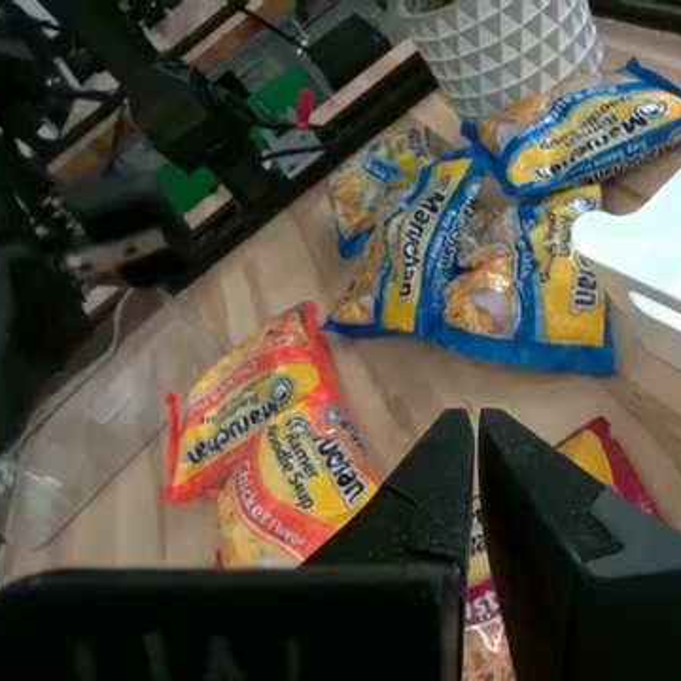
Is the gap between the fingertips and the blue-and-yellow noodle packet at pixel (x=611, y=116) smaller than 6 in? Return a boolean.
false
